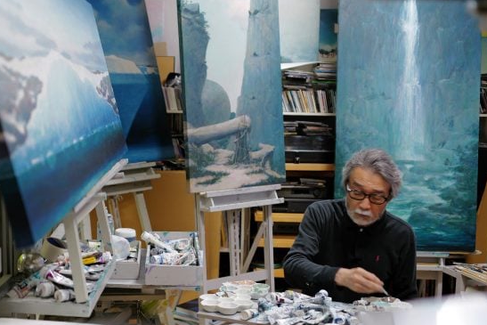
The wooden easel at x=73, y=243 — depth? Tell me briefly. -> The camera is 2.38 m from the wooden easel at x=73, y=243.
